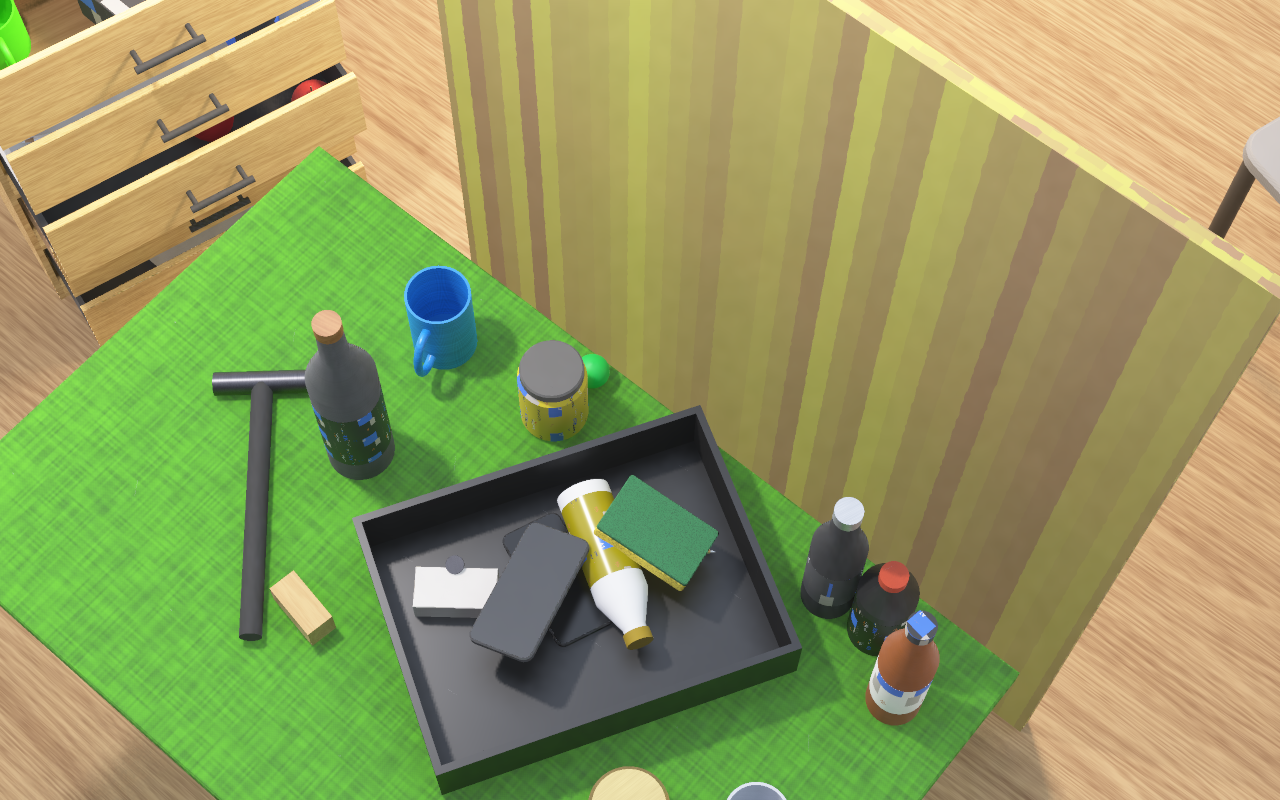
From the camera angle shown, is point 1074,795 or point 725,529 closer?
point 725,529

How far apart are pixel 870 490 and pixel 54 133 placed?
1191mm

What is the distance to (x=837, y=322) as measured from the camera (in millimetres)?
2385

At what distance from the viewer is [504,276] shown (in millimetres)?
3018

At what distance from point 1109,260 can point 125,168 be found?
4.888 ft

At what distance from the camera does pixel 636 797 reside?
205.9cm

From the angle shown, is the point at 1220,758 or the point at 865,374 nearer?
the point at 865,374

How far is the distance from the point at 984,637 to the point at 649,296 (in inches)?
26.13

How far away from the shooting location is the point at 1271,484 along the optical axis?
311.9 cm

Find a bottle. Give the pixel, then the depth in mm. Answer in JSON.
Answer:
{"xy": [881, 605], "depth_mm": 2057}

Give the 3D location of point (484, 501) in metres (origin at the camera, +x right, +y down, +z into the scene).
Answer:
(-0.172, 0.112, 2.214)

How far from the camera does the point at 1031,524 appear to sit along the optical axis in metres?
2.424

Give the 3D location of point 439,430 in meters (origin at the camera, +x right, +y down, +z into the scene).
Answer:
(-0.228, 0.035, 2.279)

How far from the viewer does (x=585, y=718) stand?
2054 millimetres

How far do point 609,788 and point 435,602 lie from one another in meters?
0.277

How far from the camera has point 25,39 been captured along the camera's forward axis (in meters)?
2.696

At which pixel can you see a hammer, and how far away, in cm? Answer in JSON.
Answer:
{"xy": [257, 480], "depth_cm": 222.2}

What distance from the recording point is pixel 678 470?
2257 mm

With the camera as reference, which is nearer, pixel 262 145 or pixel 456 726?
pixel 456 726
